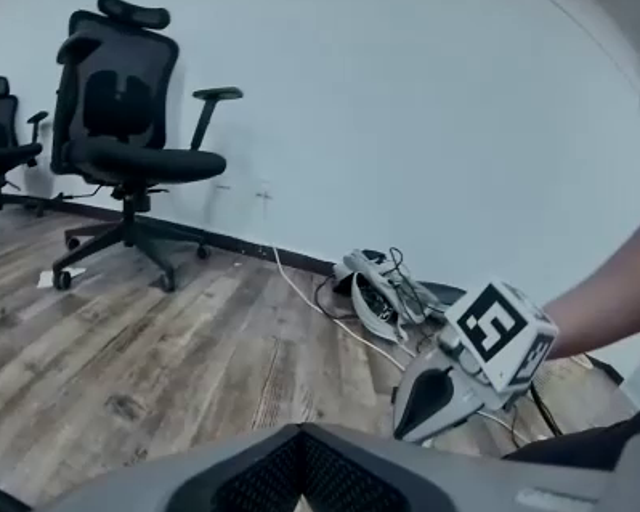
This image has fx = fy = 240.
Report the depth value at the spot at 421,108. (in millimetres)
About 1104mm.
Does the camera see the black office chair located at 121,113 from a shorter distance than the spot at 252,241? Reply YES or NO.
YES.
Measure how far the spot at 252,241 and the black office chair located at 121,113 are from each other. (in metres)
About 0.864m.
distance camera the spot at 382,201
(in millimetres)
About 1219mm.
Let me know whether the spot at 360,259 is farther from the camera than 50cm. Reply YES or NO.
YES.
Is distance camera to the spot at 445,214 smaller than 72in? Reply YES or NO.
YES.
